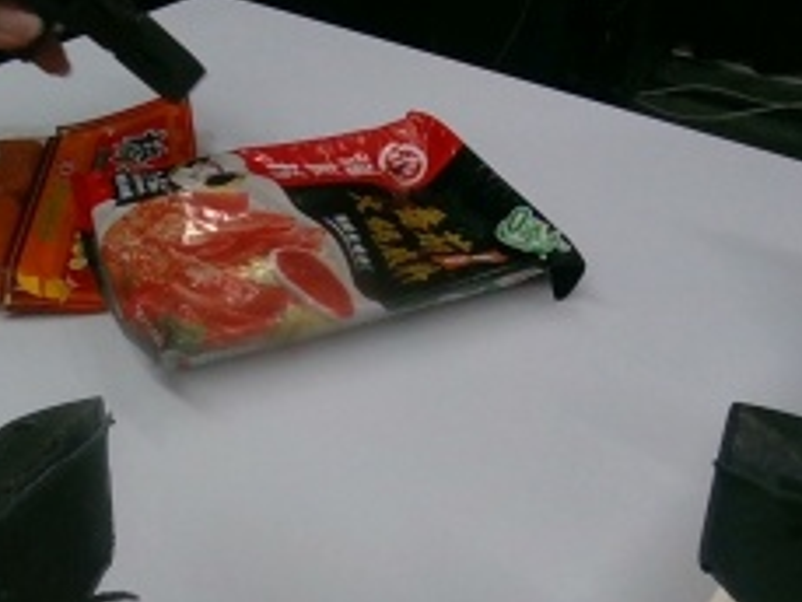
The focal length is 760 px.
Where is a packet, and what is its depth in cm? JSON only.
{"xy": [274, 243], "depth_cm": 33.8}
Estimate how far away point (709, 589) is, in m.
0.24
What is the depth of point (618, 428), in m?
0.29
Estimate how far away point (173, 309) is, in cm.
31.1
